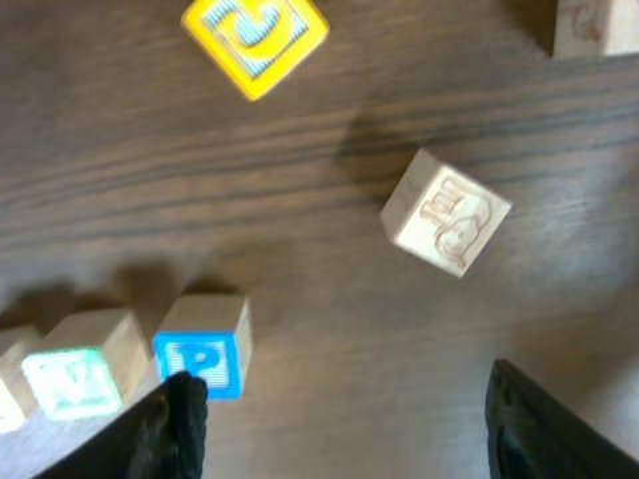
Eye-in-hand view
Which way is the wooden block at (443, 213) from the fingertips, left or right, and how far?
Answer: right: 3.9 centimetres
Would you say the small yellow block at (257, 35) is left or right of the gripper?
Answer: left
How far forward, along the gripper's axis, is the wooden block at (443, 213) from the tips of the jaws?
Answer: roughly 6.5 centimetres
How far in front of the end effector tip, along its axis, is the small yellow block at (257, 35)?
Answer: roughly 6.6 centimetres
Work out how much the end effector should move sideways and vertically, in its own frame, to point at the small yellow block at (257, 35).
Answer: left: 2.0 centimetres, up: 7.1 centimetres
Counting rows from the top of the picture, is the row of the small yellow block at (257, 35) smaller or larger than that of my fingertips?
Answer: smaller
